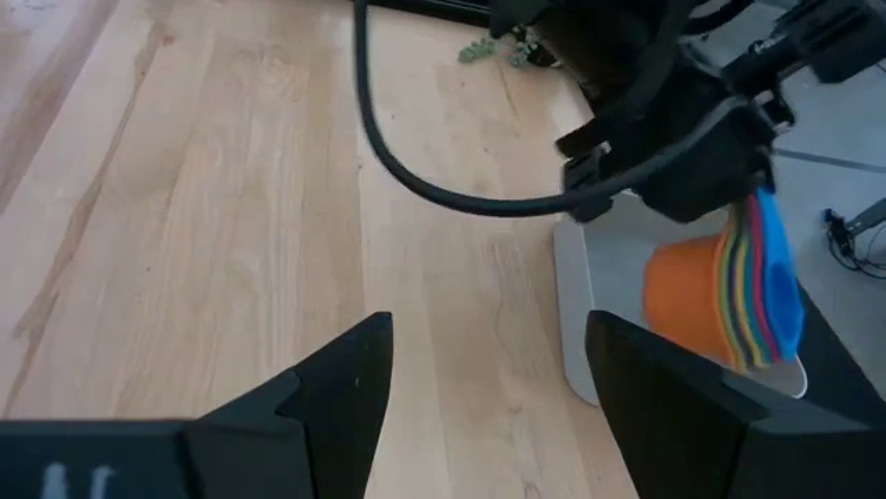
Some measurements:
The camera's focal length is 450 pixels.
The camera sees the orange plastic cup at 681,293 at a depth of 29.3 centimetres.
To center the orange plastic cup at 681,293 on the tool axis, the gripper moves 14.5 centimetres right and 7.2 centimetres down.
